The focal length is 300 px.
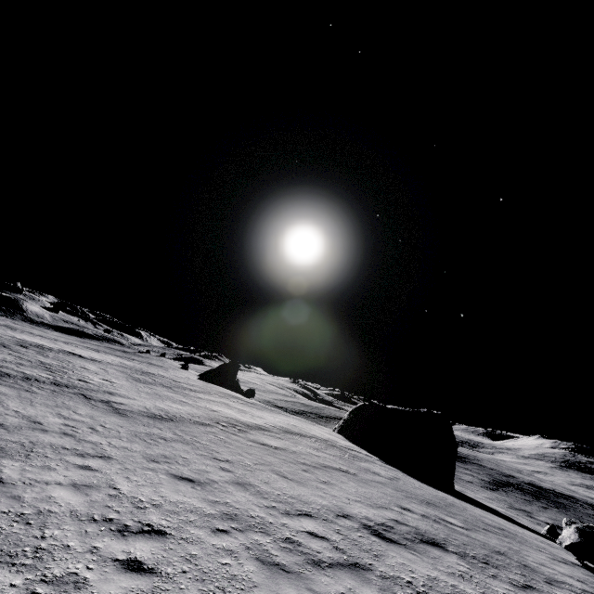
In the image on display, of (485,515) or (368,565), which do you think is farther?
(485,515)

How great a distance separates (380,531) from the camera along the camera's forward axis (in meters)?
8.37

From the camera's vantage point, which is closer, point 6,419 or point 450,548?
point 450,548

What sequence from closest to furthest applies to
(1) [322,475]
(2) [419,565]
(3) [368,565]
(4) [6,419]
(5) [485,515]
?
1. (3) [368,565]
2. (2) [419,565]
3. (4) [6,419]
4. (1) [322,475]
5. (5) [485,515]

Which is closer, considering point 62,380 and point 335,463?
point 335,463

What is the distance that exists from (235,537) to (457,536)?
318 inches

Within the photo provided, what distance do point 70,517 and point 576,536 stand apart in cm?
1711

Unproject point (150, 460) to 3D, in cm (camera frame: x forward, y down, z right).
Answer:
(907, 500, -446)

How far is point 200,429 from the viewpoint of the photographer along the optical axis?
50.0 ft

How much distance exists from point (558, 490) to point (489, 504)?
4942 cm

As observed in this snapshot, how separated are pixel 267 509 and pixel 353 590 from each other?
3073 millimetres

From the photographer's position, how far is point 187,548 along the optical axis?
5.21 metres

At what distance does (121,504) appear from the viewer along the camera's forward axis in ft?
20.0

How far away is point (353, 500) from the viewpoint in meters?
10.3

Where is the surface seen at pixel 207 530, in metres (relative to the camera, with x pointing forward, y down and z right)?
(5.97, 4.69, -1.80)

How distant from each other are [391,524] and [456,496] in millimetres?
12116

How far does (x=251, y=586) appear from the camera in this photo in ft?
15.3

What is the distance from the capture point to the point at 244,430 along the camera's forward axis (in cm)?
1805

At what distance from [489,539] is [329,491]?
19.3ft

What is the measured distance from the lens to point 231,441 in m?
14.3

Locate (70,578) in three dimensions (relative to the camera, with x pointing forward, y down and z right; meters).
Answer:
(3.89, 3.69, -2.97)

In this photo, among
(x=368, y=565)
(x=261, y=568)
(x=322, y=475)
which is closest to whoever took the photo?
(x=261, y=568)

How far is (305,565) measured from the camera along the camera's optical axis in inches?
222
